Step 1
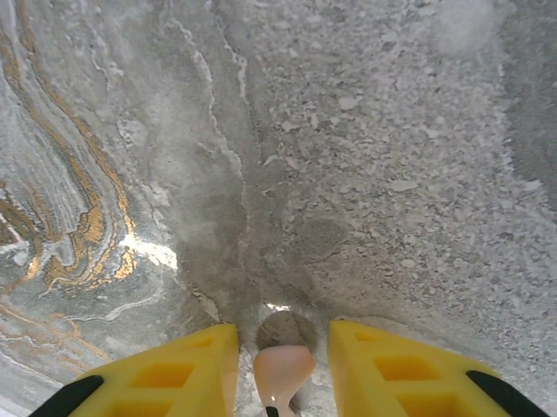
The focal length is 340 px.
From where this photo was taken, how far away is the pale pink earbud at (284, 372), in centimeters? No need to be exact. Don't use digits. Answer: nine centimetres
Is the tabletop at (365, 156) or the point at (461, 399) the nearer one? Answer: the point at (461, 399)
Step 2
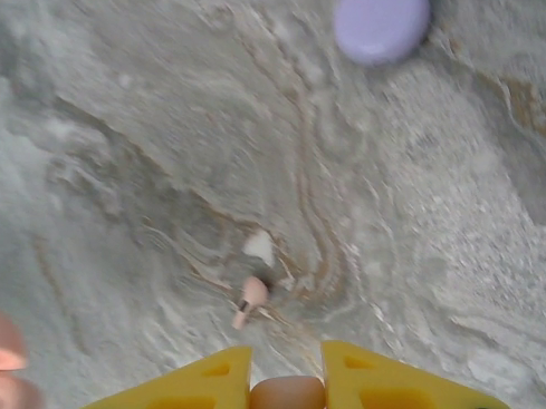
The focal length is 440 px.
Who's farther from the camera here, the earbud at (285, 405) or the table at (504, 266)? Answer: the table
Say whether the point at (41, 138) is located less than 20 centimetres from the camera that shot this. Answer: no
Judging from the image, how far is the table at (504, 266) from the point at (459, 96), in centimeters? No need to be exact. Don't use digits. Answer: eight centimetres
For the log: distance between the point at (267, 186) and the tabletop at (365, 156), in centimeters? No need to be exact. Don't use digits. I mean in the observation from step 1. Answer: two centimetres
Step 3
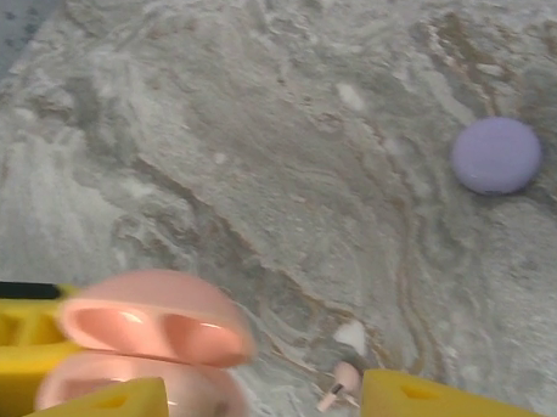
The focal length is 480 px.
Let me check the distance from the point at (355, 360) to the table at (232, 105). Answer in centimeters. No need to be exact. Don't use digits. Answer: twenty-three centimetres
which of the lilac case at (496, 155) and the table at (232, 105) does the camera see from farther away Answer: the table
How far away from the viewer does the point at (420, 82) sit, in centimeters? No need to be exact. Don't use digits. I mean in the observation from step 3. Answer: thirty-five centimetres
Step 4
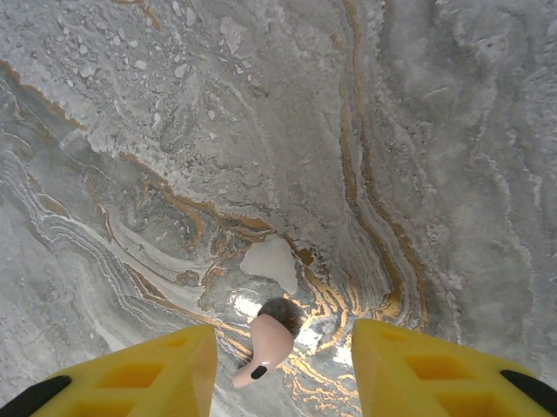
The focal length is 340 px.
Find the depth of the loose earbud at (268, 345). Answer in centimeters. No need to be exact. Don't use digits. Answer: eleven centimetres
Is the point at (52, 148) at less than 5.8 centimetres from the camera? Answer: no
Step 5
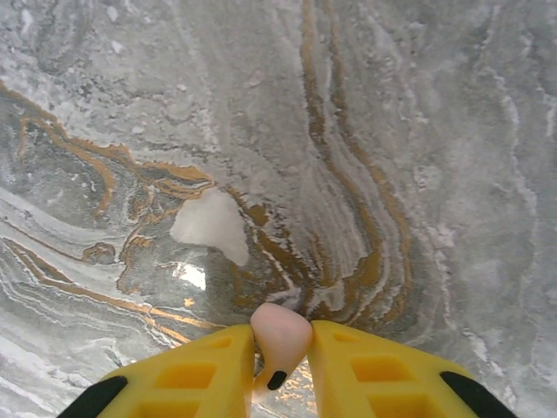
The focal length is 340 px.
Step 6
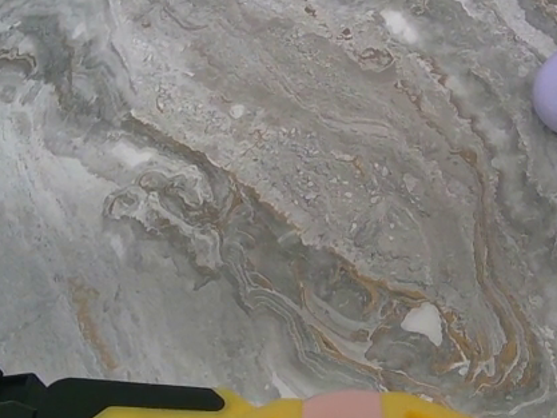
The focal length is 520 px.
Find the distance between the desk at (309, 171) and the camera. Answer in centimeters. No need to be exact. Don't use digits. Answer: thirty-one centimetres
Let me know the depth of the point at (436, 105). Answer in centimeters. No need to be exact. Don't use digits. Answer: twenty-nine centimetres
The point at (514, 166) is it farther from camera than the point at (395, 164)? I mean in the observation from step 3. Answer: no
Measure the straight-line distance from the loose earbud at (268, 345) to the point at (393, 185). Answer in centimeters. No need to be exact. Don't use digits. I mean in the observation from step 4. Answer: six centimetres
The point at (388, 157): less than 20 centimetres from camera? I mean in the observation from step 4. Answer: yes
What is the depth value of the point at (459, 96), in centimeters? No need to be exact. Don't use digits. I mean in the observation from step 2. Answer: twenty-one centimetres
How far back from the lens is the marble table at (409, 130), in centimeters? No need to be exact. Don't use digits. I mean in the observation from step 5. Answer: eight centimetres
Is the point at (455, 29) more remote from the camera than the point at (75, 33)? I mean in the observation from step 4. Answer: no
